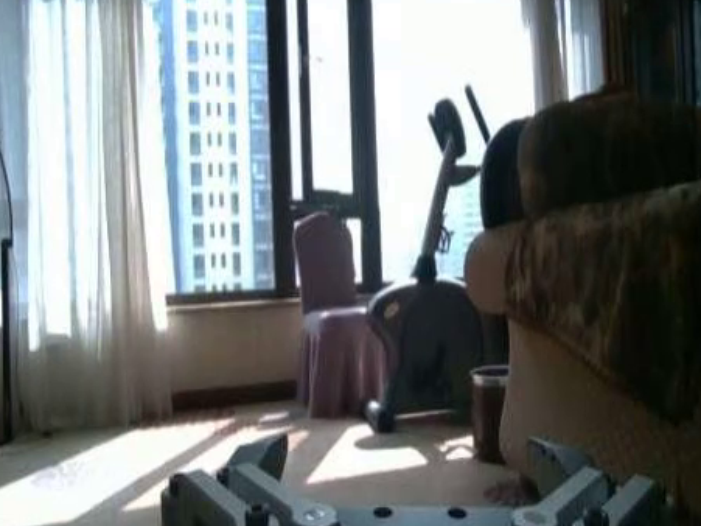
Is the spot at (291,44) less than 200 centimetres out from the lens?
No
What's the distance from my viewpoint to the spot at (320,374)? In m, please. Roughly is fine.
Around 2.71 metres
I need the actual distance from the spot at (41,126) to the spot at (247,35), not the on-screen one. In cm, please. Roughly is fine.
Around 125 centimetres
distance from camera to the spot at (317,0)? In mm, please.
Around 3426 millimetres
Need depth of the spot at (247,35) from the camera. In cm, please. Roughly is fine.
Around 333 centimetres
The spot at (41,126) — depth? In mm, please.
Around 2861 millimetres
